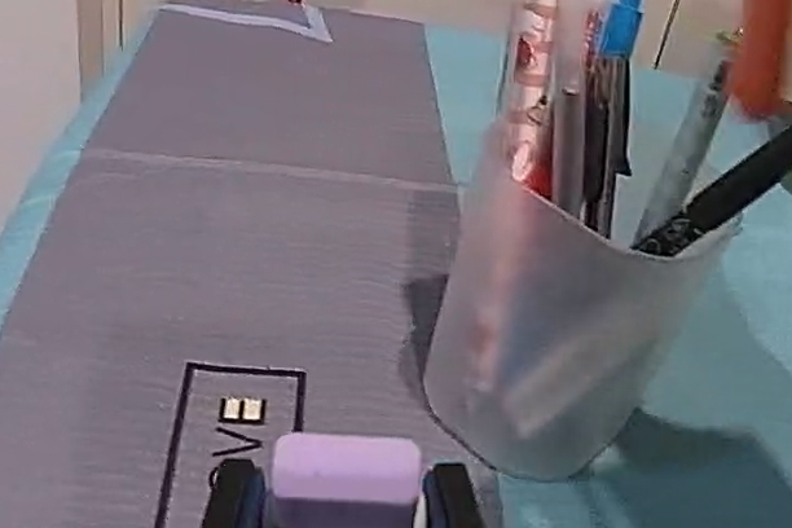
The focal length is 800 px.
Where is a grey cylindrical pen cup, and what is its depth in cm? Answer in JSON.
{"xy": [554, 325], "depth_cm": 20.3}
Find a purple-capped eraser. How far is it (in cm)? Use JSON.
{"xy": [338, 489], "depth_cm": 11.1}
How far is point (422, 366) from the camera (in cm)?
27.2
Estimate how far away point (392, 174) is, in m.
0.358
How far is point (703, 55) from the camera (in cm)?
69.9
